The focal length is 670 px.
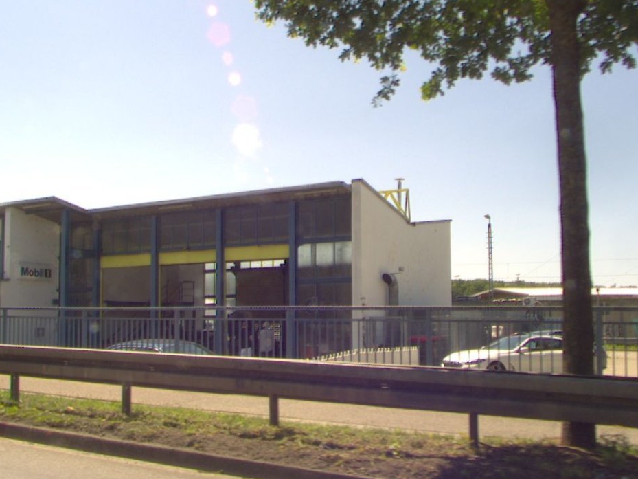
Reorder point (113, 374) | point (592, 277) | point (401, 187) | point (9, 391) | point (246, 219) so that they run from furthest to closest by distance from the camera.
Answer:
1. point (401, 187)
2. point (246, 219)
3. point (9, 391)
4. point (113, 374)
5. point (592, 277)

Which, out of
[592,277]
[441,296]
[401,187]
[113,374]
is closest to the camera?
[592,277]

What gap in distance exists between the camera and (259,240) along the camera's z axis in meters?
24.5

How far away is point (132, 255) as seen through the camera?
27082mm

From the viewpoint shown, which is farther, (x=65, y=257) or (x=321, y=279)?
(x=65, y=257)

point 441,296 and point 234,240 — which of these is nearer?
point 234,240

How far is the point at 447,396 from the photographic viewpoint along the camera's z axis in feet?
17.2

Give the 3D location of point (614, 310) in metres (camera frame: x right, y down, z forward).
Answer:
(3.36, 0.78, 7.72)

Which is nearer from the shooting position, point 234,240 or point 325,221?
point 325,221

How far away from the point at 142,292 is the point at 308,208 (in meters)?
12.1

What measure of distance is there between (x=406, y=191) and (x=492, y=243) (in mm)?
29462

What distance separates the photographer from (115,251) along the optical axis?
27.4 meters

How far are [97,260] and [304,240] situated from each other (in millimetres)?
9624

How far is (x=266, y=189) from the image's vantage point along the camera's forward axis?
77.9ft

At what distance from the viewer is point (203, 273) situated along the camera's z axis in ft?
125

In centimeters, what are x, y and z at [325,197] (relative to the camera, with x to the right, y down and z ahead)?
(20, -136, 2333)

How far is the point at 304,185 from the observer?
23087mm

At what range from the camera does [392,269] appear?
24.9 m

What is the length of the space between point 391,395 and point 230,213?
66.1 ft

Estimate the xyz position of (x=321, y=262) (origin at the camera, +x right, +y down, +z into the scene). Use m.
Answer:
(0.07, 0.76, 23.15)

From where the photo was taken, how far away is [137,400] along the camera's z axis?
9195mm

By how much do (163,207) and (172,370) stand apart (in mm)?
19472

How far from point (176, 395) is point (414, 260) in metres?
18.5
